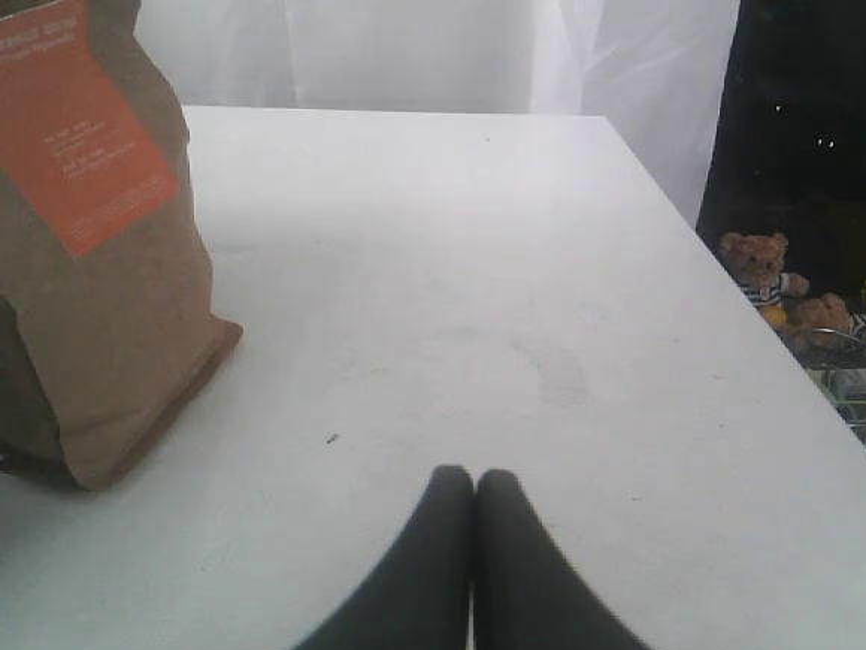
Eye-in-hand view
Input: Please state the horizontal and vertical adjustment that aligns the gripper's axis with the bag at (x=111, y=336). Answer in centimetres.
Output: Left by 14.6 cm / down by 3.8 cm
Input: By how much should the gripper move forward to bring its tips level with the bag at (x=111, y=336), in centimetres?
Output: Roughly 18.3 cm
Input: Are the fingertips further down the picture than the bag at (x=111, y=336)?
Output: Yes
